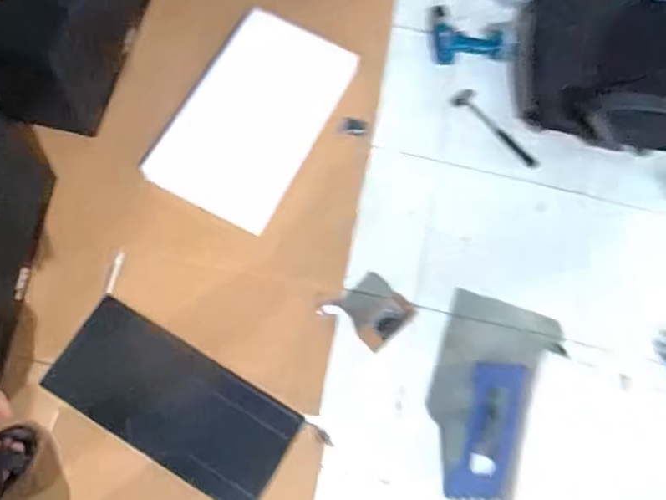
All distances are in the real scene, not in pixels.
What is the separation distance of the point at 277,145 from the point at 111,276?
19.69 inches

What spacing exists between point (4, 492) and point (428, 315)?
37.16 inches

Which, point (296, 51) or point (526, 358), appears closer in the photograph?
point (526, 358)

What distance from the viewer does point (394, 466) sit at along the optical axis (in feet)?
3.83

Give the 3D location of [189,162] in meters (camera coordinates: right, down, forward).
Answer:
(-0.343, -0.208, 1.311)

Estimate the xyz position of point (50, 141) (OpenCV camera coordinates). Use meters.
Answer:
(-0.743, -0.285, 1.443)

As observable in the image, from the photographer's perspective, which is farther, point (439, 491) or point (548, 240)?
point (548, 240)

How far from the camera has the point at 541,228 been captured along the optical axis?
4.469 ft

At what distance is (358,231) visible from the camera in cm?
135.4

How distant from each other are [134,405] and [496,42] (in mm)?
1282

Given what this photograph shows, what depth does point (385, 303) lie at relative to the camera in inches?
46.67

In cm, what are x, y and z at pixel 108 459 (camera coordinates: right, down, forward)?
(-46.8, 43.6, 114.4)

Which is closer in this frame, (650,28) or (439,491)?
(439,491)

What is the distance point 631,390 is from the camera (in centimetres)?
123.4

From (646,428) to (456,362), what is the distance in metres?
0.43

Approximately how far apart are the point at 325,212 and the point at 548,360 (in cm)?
60.7

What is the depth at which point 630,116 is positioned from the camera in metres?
1.30

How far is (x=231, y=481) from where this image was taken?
45.07 inches

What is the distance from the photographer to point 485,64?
1474mm

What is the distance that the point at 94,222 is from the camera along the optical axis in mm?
1256

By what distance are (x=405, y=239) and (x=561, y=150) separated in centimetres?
46.0
